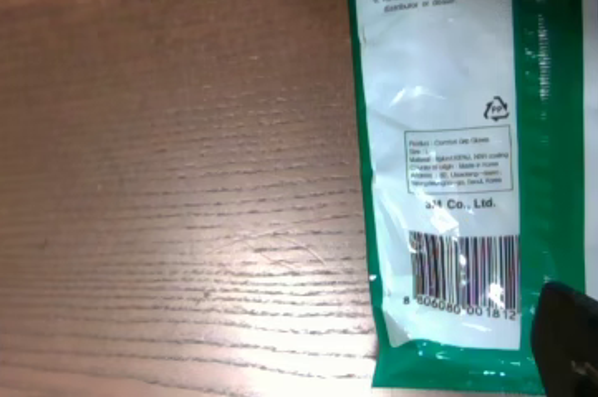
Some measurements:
Would the barcode be too wide to fit between fingers spread 0.78 in apart?

Yes

To be centred horizontally in the shot, must the barcode move to the right or to the left?

left

